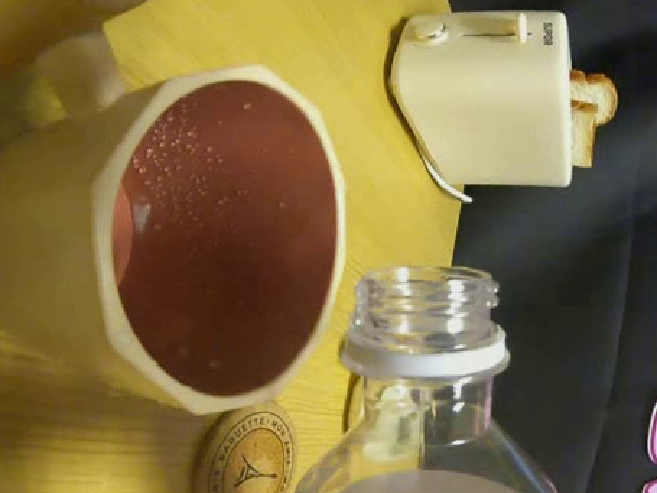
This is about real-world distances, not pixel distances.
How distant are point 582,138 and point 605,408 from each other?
0.409m

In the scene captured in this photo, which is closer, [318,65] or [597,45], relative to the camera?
[318,65]

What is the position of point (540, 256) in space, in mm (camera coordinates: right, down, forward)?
(300, 11, 628)

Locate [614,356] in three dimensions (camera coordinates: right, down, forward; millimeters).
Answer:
(380, 162, 534)

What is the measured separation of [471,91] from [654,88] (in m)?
0.532

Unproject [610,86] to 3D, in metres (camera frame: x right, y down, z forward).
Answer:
(0.268, -0.199, 0.393)

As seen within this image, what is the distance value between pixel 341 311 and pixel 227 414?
0.450ft

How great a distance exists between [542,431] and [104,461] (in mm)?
572

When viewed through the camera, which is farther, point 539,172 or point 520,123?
point 539,172

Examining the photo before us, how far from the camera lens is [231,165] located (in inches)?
4.71

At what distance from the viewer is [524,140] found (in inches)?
15.96

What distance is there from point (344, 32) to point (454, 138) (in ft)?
0.527

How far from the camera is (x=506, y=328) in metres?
0.614

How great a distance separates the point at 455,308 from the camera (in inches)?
3.42

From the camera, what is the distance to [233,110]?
3.91 inches

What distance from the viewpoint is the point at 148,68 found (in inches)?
7.37

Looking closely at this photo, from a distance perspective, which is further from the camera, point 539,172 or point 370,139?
point 539,172

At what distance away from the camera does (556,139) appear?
385mm

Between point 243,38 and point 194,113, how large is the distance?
0.174 m

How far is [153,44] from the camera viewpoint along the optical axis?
0.188 meters

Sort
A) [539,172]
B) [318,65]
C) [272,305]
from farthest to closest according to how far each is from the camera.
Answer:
[539,172] → [318,65] → [272,305]

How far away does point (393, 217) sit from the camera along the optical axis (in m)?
0.430

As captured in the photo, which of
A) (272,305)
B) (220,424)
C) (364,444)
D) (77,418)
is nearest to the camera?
(364,444)
